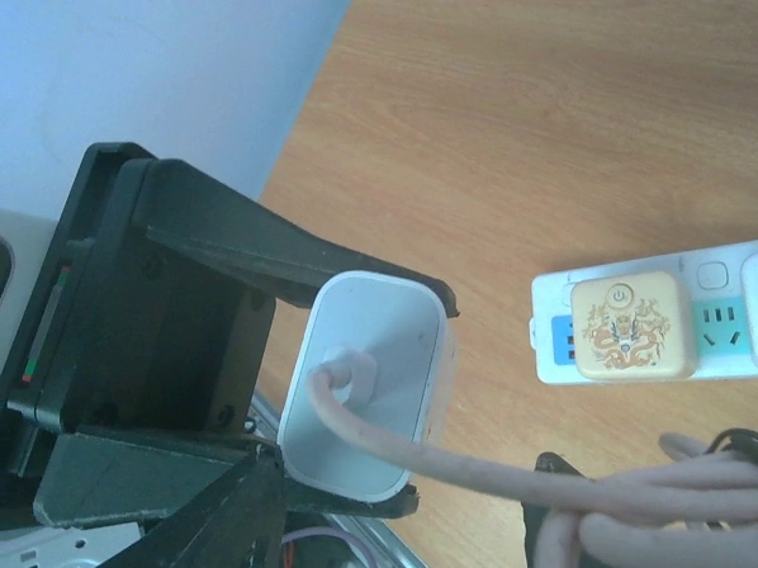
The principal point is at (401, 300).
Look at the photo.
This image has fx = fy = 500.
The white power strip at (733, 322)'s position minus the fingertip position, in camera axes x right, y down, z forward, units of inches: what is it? [7.6, -0.8, 7.5]
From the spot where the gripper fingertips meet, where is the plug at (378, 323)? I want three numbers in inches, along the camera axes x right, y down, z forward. [-0.2, -1.2, 0.1]
